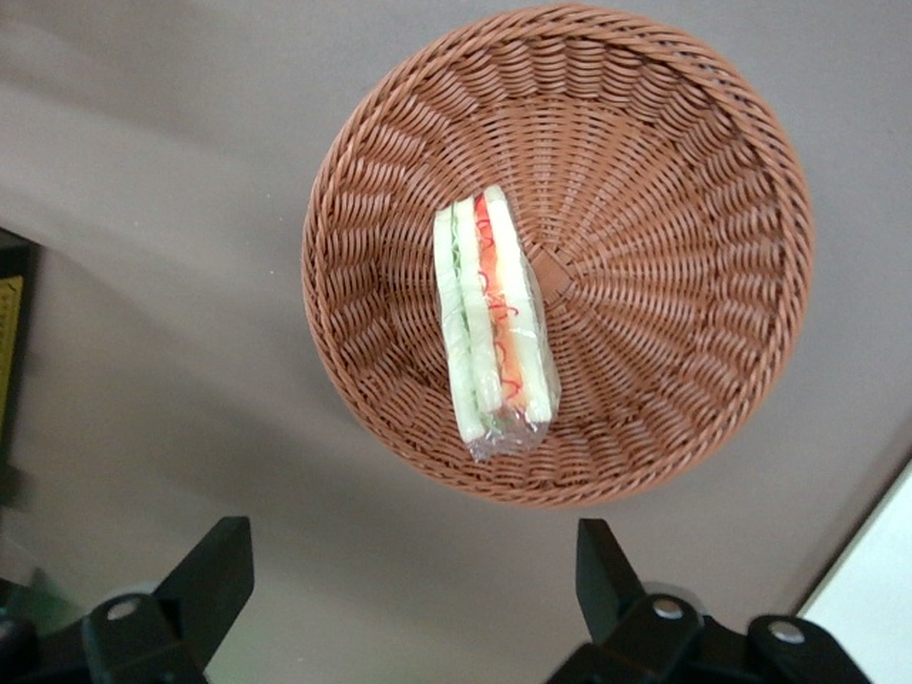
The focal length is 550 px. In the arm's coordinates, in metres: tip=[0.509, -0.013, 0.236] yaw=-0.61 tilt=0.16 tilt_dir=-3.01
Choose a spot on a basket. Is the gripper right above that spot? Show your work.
Basket: pixel (684, 184)
Spot straight below the gripper: (463, 386)
Gap right in the image ≈ 0.127 m
Gap up in the image ≈ 0.100 m
Image right, in the arm's axes = (cos(yaw), sin(yaw)) = (cos(-0.61), sin(-0.61)) = (0.820, -0.573)
Image up, in the arm's axes = (-sin(yaw), cos(yaw)) = (0.573, 0.820)
Move = gap right × image right + gap up × image up = 0.127 × (0.820, -0.573) + 0.100 × (0.573, 0.820) = (0.161, 0.009) m
Goal = tip + move = (0.509, -0.013) + (0.161, 0.009) = (0.670, -0.004) m
Distance to move = √(0.161² + 0.009²) = 0.161 m
Lined up (within 0.02 m)? 0.161 ≥ 0.02, so no
